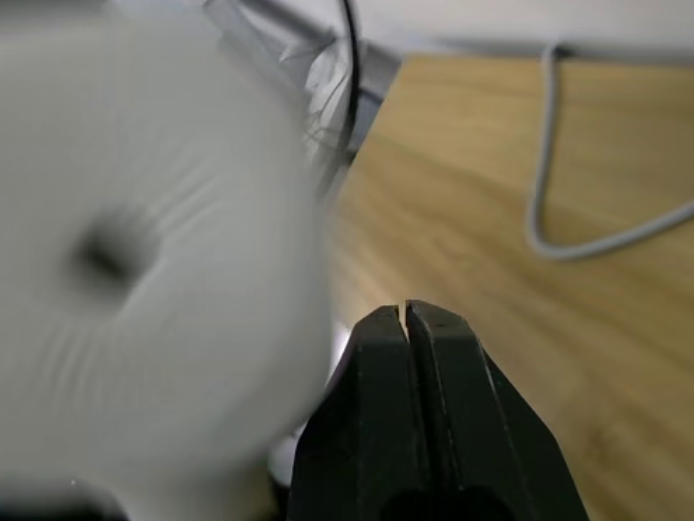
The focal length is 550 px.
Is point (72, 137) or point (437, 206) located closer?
point (72, 137)

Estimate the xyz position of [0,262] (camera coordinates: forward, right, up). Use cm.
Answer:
(5.9, -3.7, 0.0)

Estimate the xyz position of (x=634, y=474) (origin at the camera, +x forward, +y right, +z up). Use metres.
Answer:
(0.262, 0.142, -0.105)

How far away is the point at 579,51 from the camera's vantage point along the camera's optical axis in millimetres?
413

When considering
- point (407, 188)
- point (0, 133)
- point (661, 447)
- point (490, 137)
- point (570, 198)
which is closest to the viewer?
point (0, 133)

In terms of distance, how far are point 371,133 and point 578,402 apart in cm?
46.2

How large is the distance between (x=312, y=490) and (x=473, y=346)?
0.096 ft

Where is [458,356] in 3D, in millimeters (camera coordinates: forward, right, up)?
(72, 15, -13)

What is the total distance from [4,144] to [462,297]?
0.39 metres

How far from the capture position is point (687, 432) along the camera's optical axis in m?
0.25

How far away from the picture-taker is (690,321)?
26.5 centimetres

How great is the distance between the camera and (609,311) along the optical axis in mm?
306

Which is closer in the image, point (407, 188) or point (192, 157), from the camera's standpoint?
point (192, 157)

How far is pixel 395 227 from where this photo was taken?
0.55 m

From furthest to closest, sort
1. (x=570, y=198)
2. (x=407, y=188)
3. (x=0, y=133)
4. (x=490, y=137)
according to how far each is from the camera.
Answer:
(x=407, y=188)
(x=490, y=137)
(x=570, y=198)
(x=0, y=133)

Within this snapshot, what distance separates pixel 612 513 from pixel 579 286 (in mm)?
127

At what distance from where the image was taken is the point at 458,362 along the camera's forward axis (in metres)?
0.07

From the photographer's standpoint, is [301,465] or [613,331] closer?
[301,465]

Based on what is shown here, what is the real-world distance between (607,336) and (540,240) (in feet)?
0.29

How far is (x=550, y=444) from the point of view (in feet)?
0.21

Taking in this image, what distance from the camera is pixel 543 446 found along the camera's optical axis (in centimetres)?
6.3

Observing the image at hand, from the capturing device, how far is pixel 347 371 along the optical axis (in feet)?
0.24

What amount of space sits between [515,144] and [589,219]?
11.2 centimetres
